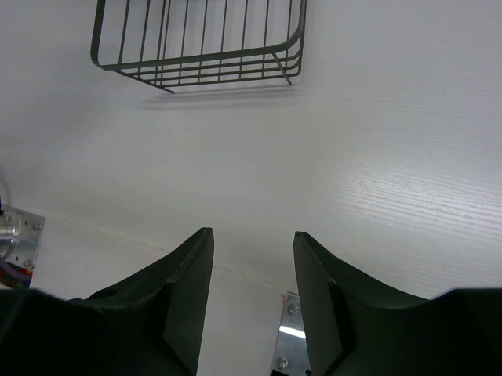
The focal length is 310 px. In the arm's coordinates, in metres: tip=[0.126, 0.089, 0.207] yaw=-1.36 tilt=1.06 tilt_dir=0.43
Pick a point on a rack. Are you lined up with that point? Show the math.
Rack: pixel (165, 47)
Where the gripper would land if lowered straight down: (321, 239)
Gap right in the image ~ -0.212 m
Gap up in the image ~ 0.282 m
Image right, in the arm's axes = (cos(yaw), sin(yaw)) = (cos(-1.36), sin(-1.36)) = (0.209, -0.978)
Image up, in the arm's axes = (-sin(yaw), cos(yaw)) = (0.978, 0.209)
Move = gap right * image right + gap up * image up = -0.212 * (0.209, -0.978) + 0.282 * (0.978, 0.209) = (0.231, 0.266) m
Target = tip + move = (0.126, 0.089) + (0.231, 0.266) = (0.357, 0.355) m
Distance to move = sqrt(0.231**2 + 0.266**2) = 0.352 m
Lined up (within 0.02 m)? 0.352 >= 0.02, so no
